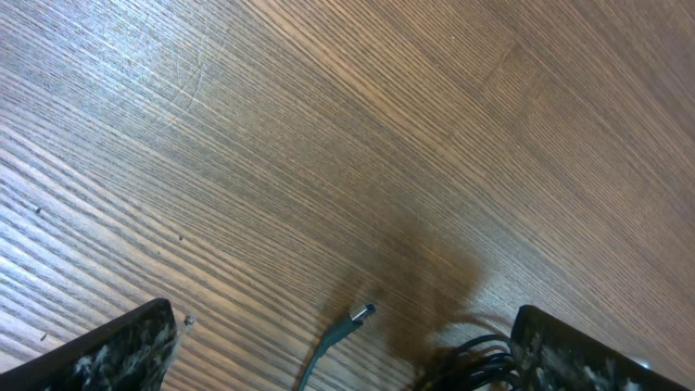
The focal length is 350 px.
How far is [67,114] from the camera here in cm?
17.6

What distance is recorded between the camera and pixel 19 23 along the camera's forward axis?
6.54 inches

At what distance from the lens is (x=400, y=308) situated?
0.785ft

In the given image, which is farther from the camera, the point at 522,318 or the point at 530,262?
the point at 530,262

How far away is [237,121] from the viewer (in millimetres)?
197

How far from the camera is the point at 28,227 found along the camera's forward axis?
17.8 centimetres

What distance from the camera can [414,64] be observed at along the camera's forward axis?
0.715 ft

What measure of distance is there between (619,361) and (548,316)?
1.9 cm

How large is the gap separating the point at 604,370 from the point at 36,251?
0.239 meters

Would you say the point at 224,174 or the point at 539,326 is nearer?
the point at 539,326

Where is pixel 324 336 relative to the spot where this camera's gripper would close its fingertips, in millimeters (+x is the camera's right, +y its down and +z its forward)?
(-15, 57, 132)

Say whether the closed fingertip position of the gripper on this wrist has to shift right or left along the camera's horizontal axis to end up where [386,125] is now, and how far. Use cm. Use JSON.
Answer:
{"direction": "right", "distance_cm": 2.4}

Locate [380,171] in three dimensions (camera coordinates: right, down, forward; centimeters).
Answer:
(2.0, -1.6, 22.2)

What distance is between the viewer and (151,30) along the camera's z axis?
18.0cm

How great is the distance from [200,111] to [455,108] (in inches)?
6.12

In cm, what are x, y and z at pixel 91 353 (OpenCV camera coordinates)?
(-4.8, 2.9, 6.5)

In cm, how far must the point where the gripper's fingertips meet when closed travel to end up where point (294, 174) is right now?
12.7

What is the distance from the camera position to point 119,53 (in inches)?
7.00

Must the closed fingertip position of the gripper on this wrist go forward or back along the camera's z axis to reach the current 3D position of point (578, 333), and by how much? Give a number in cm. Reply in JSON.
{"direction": "back", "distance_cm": 2.1}

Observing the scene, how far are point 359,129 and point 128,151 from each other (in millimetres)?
128

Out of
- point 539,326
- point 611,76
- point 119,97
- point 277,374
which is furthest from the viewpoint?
point 611,76

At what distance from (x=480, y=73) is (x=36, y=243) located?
0.274 meters

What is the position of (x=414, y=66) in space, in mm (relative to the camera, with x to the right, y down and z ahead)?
(41, -81, 218)

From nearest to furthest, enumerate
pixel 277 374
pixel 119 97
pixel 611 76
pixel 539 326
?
pixel 539 326 → pixel 119 97 → pixel 277 374 → pixel 611 76

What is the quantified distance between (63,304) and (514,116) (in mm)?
295

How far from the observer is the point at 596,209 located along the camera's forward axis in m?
0.271
